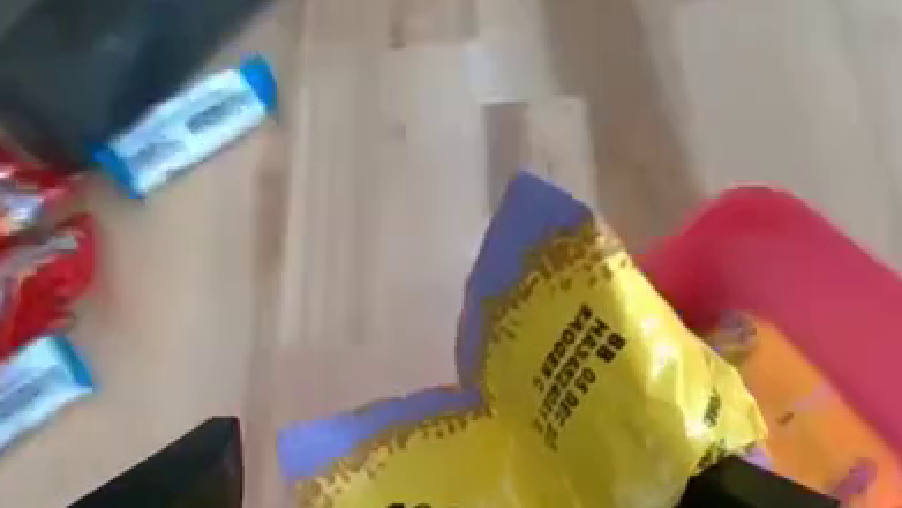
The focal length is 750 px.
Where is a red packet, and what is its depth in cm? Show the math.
Position in the image: (35, 280)
Edges: (7, 250), (48, 330)
Apparent span = √((48 − 7)² + (330 − 250)²) = 90 px
Actual span ≈ 4.0 cm
Distance = focal length × actual span / apparent span = 750 × 4.0 / 90 = 33.3 cm
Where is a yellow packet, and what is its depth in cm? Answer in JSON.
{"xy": [497, 483], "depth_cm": 9.5}
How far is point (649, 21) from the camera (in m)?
0.340
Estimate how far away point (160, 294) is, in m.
0.329
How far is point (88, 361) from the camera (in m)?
0.321
